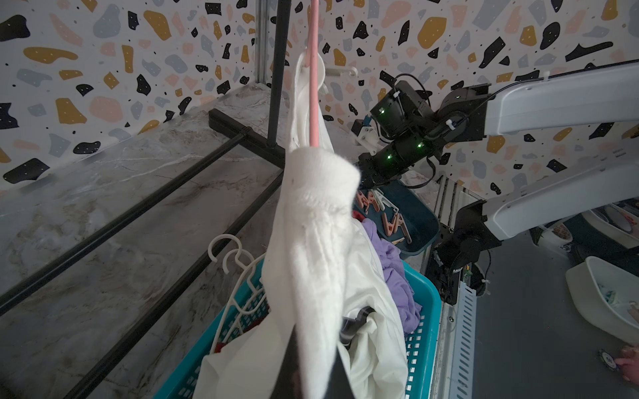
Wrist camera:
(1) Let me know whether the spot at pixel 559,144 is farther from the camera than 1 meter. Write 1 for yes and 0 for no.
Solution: 0
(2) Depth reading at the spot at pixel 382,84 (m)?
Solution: 0.672 meters.
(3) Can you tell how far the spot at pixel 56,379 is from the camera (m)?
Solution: 0.280 meters.
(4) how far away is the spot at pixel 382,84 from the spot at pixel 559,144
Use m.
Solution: 0.472 meters.
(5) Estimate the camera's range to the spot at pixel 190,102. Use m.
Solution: 0.651 meters.
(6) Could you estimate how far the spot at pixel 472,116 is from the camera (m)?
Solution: 0.328 meters.
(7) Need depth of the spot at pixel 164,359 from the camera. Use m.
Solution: 0.315 meters.
